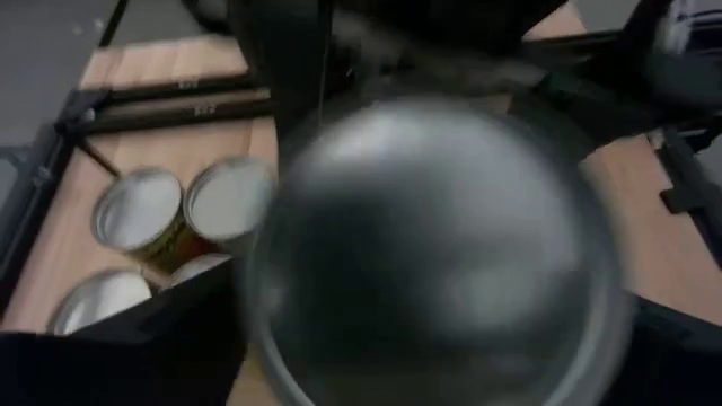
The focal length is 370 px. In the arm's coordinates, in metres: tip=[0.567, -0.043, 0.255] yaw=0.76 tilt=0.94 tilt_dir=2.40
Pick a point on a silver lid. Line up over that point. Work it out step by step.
Silver lid: pixel (434, 248)
Spot straight below the gripper: (397, 270)
Offset right in the image ≈ 0.007 m
Offset up in the image ≈ -0.011 m, after correcting for the viewing angle (in raw pixels, the point is above the landing spot)
Image right, in the arm's axes = (cos(yaw), sin(yaw)) = (cos(0.76), sin(0.76)) = (0.725, 0.689)
Image up, in the arm's axes = (-sin(yaw), cos(yaw)) = (-0.689, 0.725)
Move = offset right × image right + offset up × image up = 0.007 × (0.725, 0.689) + (-0.011) × (-0.689, 0.725) = (0.013, -0.003) m
New position = tip + move = (0.567, -0.043) + (0.013, -0.003) = (0.580, -0.046) m
Distance to move = √(0.013² + (-0.003)²) = 0.013 m
Already lined up (within 0.02 m)? 0.013 < 0.02, so yes
